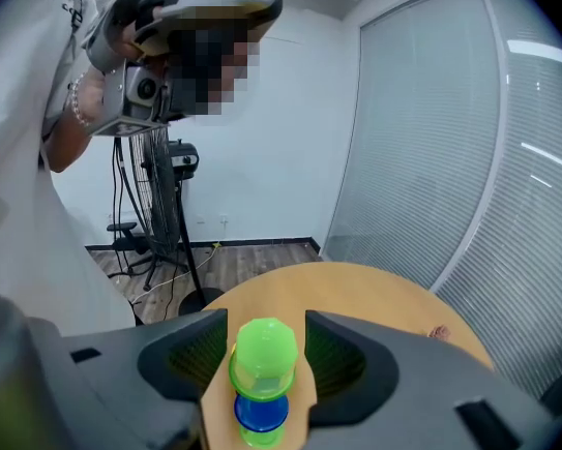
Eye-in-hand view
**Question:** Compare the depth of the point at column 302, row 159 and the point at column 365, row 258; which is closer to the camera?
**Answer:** the point at column 365, row 258

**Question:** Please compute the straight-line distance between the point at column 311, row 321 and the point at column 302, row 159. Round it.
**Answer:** 1.5 m

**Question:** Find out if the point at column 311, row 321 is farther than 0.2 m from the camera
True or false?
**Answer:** false

